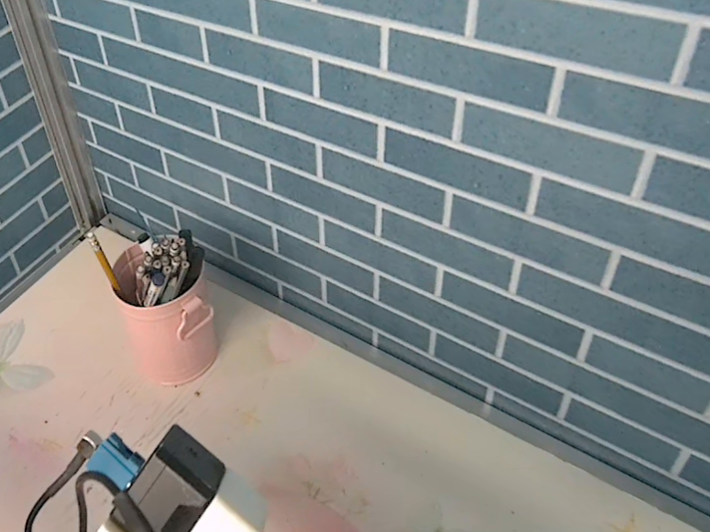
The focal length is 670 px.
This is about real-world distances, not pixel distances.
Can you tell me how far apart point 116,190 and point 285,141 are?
32.9 cm

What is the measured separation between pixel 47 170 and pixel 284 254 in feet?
1.118

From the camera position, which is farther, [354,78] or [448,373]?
[448,373]

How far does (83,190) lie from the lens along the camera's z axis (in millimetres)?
842

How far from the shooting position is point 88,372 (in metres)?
0.691

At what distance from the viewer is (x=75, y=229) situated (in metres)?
0.889

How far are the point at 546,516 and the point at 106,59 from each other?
0.592 m

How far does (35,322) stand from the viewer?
73.1 cm

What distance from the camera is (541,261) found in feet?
1.862

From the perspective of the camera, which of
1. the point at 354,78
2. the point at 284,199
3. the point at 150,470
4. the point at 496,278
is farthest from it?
the point at 284,199

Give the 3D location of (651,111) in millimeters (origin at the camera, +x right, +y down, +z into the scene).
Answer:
(175, -91, 453)

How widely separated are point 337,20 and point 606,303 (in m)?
0.286

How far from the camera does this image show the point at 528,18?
45.2 cm

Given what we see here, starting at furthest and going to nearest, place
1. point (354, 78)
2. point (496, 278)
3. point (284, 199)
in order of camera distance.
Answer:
1. point (284, 199)
2. point (496, 278)
3. point (354, 78)

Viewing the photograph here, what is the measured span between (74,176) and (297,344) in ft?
1.202

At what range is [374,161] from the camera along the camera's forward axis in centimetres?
58.9

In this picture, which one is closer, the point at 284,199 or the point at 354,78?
the point at 354,78

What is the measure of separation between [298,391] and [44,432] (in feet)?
0.854

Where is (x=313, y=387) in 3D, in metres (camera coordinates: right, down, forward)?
(-0.049, 0.113, 0.696)

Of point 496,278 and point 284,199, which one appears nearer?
point 496,278

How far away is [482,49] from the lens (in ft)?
1.574

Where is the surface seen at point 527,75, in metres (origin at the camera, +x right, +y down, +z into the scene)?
(0.109, -0.121, 0.475)

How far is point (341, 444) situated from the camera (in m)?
0.655
